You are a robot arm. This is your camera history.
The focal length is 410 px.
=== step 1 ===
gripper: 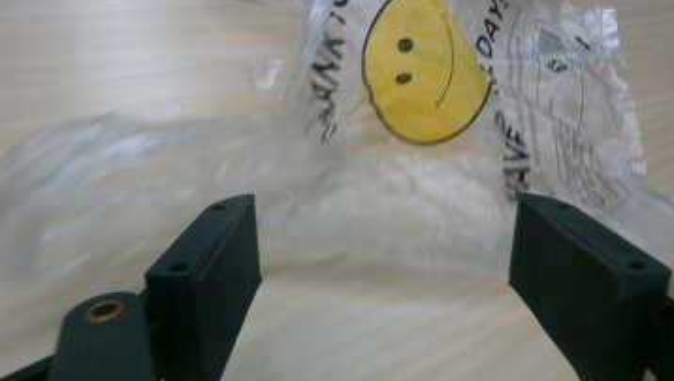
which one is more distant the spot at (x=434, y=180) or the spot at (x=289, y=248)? The spot at (x=434, y=180).
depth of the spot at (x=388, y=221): 0.179 metres.
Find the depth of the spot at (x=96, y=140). 0.184 metres.
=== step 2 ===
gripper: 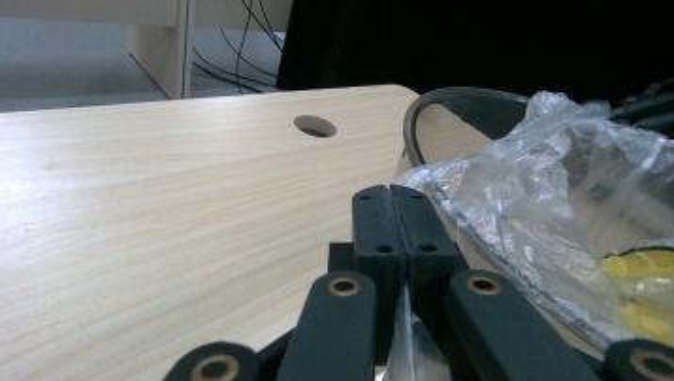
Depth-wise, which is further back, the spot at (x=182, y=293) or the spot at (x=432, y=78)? The spot at (x=432, y=78).
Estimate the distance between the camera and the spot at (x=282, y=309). 0.257 metres.
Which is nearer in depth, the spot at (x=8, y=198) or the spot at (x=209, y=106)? The spot at (x=8, y=198).
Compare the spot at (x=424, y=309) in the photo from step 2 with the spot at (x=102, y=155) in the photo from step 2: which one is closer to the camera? The spot at (x=424, y=309) in the photo from step 2.
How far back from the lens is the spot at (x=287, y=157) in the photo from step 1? 0.193 metres.
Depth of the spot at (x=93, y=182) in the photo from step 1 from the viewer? 0.170 metres.
